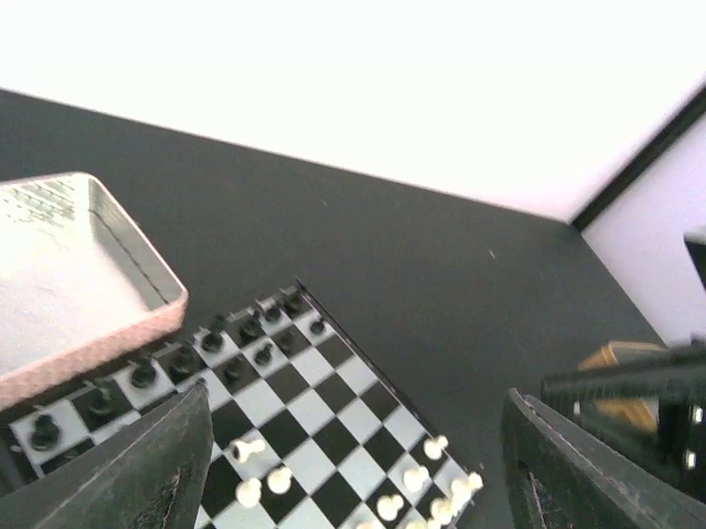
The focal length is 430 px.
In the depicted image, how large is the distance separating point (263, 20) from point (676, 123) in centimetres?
76.2

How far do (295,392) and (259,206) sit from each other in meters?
0.263

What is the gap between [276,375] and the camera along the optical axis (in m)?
0.378

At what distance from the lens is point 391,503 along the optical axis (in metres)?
0.337

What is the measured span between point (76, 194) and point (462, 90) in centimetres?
53.9

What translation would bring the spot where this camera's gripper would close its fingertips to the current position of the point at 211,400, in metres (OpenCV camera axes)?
(-0.114, 0.072, 0.244)

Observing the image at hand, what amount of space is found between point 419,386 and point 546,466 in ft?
1.290

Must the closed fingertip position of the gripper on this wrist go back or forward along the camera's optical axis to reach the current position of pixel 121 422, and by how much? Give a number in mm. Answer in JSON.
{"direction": "forward", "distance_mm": 208}

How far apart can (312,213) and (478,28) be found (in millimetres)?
344

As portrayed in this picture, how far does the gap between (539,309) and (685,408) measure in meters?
0.472

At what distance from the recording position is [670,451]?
20.2 centimetres

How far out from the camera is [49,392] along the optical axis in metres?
0.298

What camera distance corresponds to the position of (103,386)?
11.42 inches

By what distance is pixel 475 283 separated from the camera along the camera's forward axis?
625 mm

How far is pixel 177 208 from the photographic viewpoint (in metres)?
0.488

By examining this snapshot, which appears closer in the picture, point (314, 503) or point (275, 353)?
point (314, 503)

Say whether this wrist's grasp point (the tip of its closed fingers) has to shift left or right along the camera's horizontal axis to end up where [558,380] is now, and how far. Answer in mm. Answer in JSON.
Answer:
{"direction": "right", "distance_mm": 108}

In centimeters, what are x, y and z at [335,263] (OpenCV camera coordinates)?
(-2.3, -0.5, 53.1)

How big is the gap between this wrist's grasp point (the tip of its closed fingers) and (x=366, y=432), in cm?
30.1

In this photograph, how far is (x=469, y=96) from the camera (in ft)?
2.207

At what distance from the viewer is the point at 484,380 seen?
50.0 centimetres

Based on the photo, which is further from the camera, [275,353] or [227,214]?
[227,214]

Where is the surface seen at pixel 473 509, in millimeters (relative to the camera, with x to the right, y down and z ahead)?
(102, 208, 367)

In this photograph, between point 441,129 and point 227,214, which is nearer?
point 227,214

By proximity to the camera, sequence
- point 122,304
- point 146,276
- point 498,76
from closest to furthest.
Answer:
1. point 122,304
2. point 146,276
3. point 498,76

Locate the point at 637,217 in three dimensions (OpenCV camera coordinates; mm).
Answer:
(571, -101, 867)

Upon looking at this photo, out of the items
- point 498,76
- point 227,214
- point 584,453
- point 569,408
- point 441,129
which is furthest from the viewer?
point 441,129
